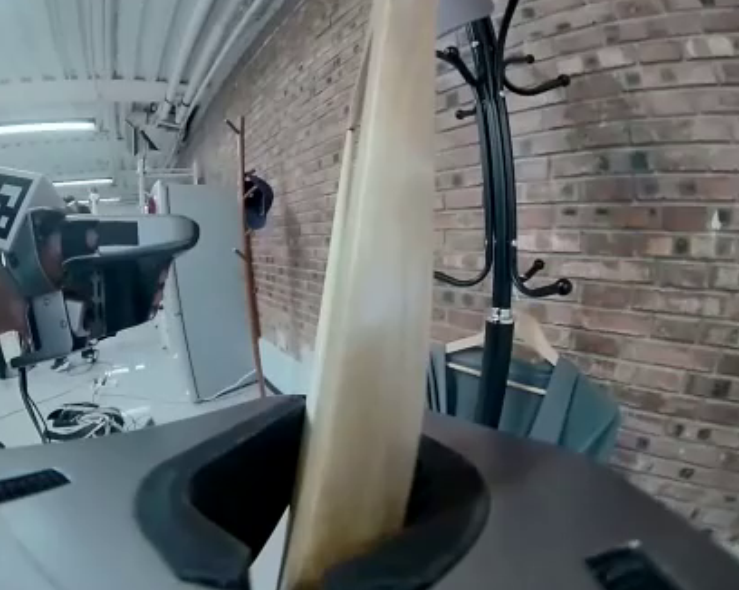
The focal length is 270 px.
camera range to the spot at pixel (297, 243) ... 139.7cm
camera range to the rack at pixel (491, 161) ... 42.3cm
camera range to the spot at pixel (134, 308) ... 18.9cm
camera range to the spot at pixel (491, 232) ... 45.2cm
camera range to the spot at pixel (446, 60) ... 39.8cm
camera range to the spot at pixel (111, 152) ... 253.8cm
